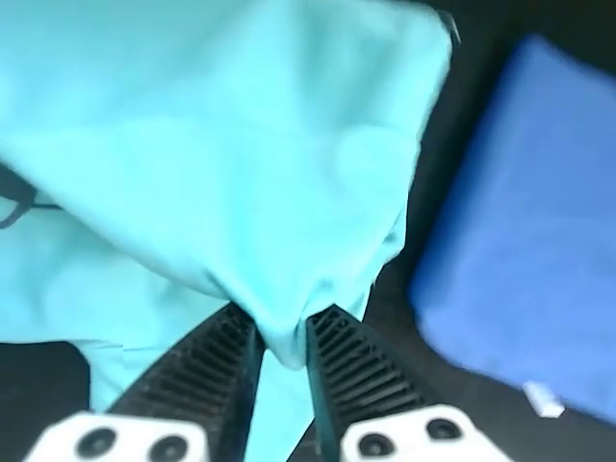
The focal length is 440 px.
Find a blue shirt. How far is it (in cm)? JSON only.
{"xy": [529, 242], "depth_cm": 20.8}
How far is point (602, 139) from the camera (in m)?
0.206
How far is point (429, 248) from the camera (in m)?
0.219
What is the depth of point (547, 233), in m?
0.209
